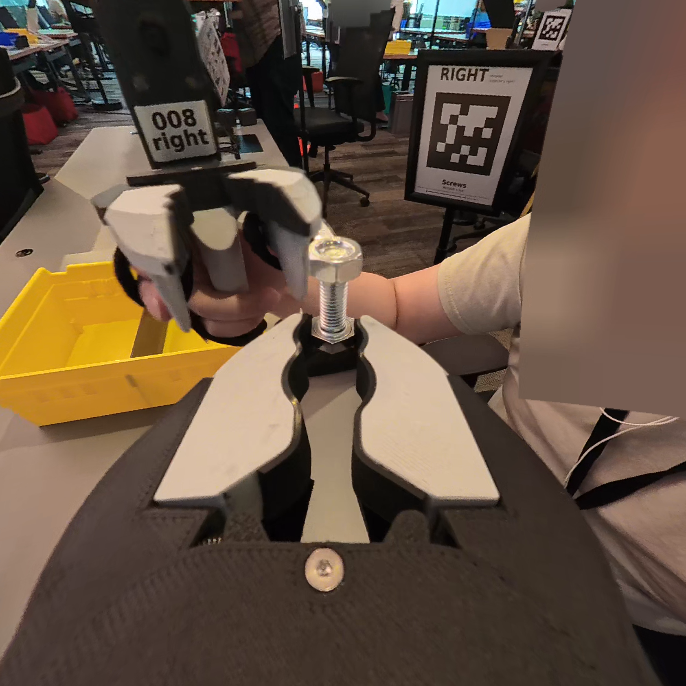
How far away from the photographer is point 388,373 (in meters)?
0.095

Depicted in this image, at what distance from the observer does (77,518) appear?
0.060 metres

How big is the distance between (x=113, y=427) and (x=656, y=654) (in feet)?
2.180

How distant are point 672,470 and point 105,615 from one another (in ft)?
1.238

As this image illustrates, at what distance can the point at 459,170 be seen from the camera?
783 millimetres

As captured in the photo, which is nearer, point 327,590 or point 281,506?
point 327,590

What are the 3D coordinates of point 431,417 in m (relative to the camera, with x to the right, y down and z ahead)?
(0.022, 0.018, 0.082)

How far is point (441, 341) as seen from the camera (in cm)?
66.9

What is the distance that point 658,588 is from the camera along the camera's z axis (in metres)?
0.297

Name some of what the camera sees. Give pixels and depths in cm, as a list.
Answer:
- steel hex nut [332, 336]: 12.1 cm
- shiny steel bolt [334, 289]: 10.9 cm

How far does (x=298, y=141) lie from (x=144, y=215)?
2.379 m

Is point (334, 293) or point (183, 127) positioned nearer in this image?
point (334, 293)

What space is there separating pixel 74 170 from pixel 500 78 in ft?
4.257

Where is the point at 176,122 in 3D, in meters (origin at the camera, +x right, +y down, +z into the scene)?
(-0.099, -0.131, 0.191)

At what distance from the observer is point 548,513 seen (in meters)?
0.062

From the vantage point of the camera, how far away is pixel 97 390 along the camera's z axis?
362 millimetres

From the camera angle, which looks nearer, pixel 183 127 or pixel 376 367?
pixel 376 367

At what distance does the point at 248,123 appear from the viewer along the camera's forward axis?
60.63 inches
